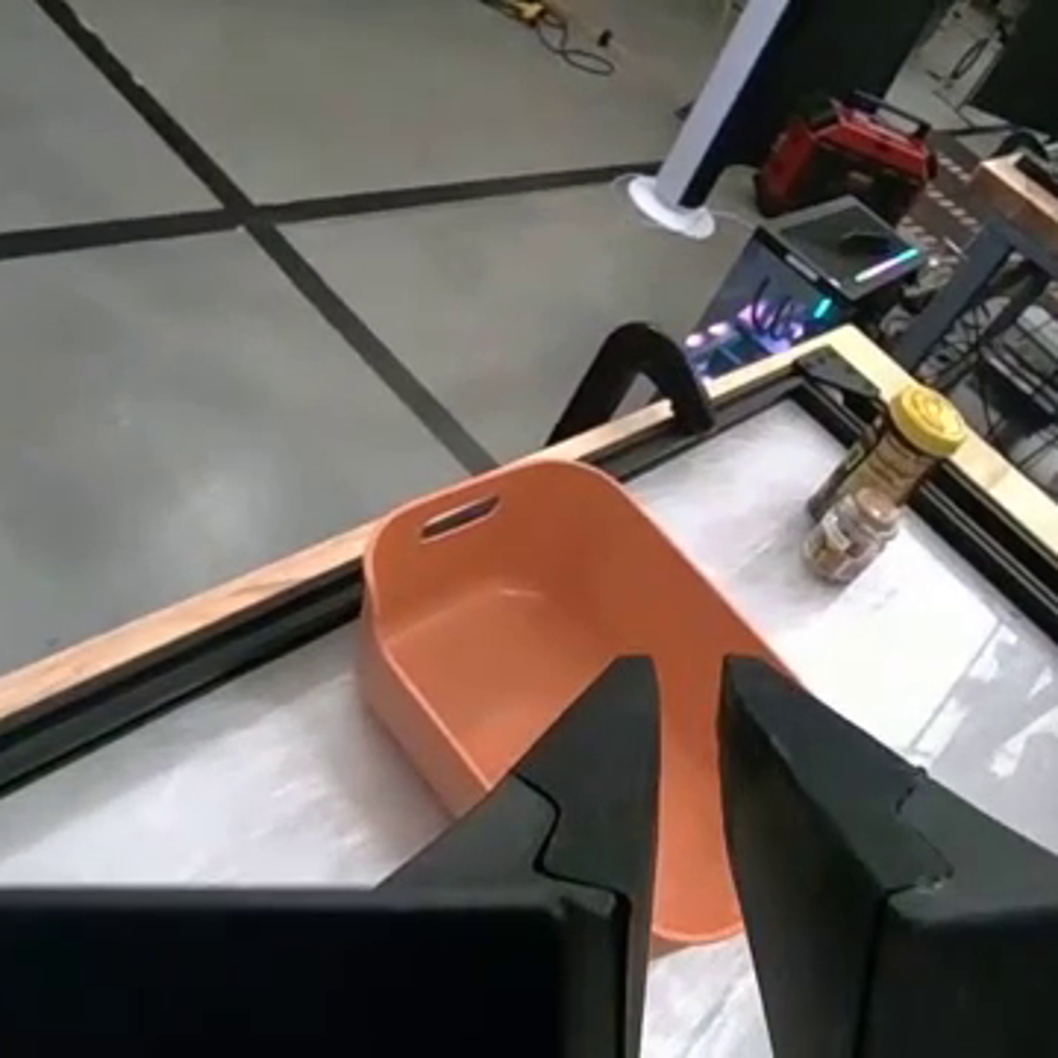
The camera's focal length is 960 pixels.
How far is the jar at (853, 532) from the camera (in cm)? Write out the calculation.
Actual size: about 6.2 cm
Endpoints: (815, 571), (886, 500)
Apparent size = sqrt((886 - 815)^2 + (571 - 500)^2) = 100 px
Depth = focal length * actual size / apparent size = 960 * 6.2 / 100 = 59.5 cm
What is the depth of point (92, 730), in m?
0.35
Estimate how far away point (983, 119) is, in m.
3.80
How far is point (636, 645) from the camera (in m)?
0.47
